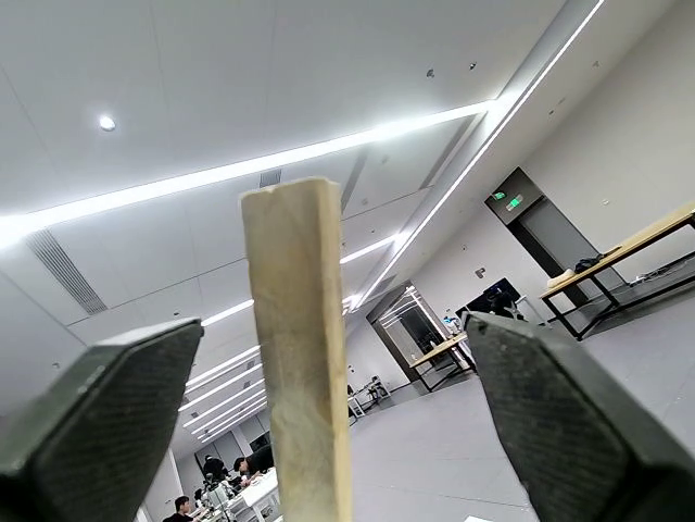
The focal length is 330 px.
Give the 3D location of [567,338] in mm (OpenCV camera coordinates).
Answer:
(45, 10, 67)

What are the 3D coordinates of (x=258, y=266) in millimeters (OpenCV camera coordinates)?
(-23, -6, 91)

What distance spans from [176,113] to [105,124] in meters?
0.33

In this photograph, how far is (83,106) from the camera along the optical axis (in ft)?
4.89

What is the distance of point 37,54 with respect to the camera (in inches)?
49.46

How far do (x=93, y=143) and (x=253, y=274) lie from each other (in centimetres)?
210.0

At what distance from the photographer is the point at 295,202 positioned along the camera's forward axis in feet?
0.28

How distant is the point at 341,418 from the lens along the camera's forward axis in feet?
0.31

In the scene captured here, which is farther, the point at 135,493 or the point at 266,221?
the point at 266,221

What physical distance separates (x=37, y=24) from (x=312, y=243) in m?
1.86

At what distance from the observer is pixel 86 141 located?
1623 millimetres

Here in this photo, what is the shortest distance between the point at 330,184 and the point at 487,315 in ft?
0.18

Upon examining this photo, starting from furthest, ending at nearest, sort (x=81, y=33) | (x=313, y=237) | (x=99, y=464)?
(x=81, y=33) > (x=313, y=237) > (x=99, y=464)

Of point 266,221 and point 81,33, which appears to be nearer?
point 266,221

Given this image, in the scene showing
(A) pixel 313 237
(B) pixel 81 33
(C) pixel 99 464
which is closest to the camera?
(C) pixel 99 464

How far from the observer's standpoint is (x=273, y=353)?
9.2 centimetres

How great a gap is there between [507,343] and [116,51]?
6.393 ft

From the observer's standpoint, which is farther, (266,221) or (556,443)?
(266,221)

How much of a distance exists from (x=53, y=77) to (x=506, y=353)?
1988mm

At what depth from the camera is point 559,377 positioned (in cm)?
6.0

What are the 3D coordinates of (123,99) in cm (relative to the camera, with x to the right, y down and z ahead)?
(-103.8, -89.0, 155.7)

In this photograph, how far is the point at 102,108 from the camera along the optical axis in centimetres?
154.3

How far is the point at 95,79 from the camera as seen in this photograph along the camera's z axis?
143.9 centimetres
